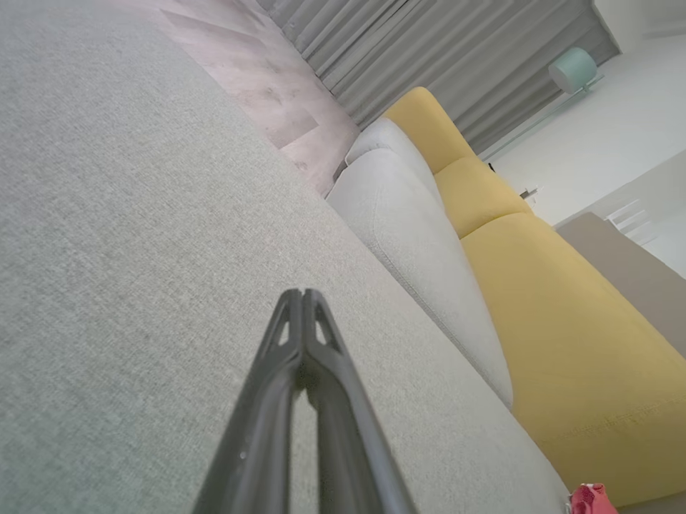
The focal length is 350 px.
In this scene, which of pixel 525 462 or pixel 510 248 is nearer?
pixel 525 462

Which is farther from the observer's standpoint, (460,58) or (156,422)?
(460,58)

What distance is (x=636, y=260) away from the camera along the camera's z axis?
4.682 feet

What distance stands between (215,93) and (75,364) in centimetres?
33.7

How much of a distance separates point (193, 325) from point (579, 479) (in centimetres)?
97.7

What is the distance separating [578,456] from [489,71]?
341.6 centimetres

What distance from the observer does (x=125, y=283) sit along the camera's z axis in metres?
0.152

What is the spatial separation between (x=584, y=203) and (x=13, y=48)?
87.58 inches

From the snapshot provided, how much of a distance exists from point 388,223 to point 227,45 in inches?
62.83

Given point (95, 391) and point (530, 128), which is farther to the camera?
point (530, 128)

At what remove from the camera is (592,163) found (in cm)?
213.9

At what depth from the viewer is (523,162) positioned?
9.099ft

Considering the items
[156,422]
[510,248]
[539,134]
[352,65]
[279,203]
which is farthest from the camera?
[352,65]

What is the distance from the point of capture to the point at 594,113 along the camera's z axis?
261.9 centimetres

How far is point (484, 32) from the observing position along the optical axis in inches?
126.63

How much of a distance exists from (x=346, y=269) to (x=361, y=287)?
0.023 meters

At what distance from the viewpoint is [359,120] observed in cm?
361.3

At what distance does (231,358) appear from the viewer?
176 mm

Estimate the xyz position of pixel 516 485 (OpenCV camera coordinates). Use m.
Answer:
(0.184, 0.243, 0.375)

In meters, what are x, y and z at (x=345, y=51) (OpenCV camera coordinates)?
(0.017, -1.949, 3.372)

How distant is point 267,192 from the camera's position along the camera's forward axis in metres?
0.311

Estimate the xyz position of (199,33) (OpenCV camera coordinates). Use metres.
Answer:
(-0.654, -1.026, 1.539)

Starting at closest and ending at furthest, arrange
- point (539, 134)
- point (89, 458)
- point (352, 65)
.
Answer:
point (89, 458)
point (539, 134)
point (352, 65)
